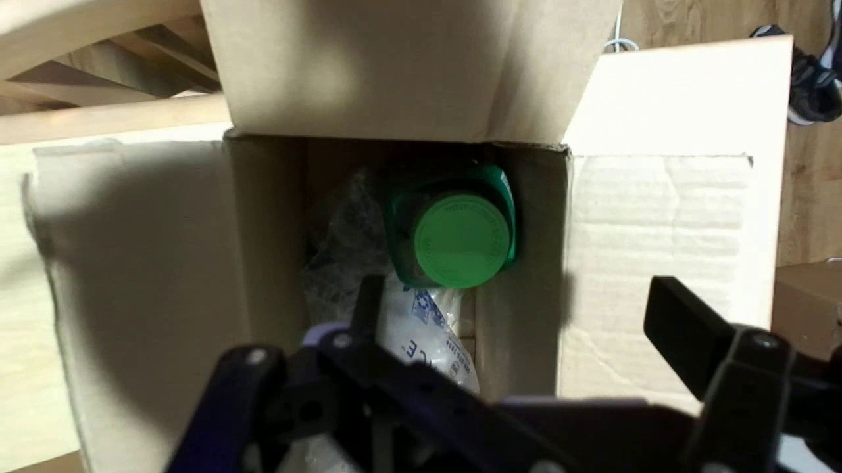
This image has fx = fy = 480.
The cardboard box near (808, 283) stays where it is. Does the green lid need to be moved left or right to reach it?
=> Right.
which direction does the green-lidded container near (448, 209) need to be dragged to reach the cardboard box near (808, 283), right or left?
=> Right.
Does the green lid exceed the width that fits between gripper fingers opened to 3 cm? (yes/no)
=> Yes.
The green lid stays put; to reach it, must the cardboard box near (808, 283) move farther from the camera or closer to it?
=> Closer.
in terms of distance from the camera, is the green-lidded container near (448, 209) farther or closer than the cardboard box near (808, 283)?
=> Closer.
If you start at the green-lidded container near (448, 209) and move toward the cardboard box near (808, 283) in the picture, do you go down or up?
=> Down.
